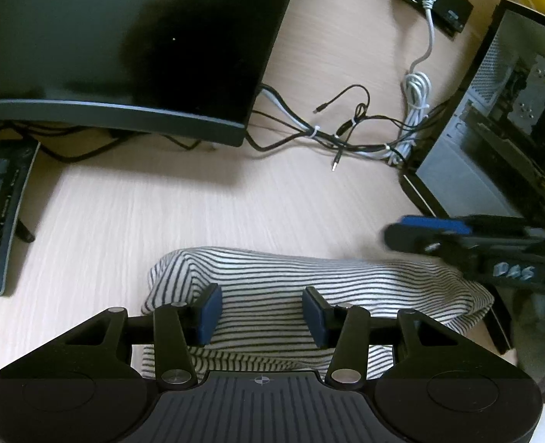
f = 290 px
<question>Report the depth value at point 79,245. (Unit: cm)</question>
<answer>19.2 cm</answer>
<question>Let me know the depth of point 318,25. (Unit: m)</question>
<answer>0.335 m</answer>
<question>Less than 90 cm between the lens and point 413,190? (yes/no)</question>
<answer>yes</answer>
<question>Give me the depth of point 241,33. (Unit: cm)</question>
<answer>15.5 cm</answer>
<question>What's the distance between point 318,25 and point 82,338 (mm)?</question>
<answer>427 mm</answer>
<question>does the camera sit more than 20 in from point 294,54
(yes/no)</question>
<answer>no</answer>
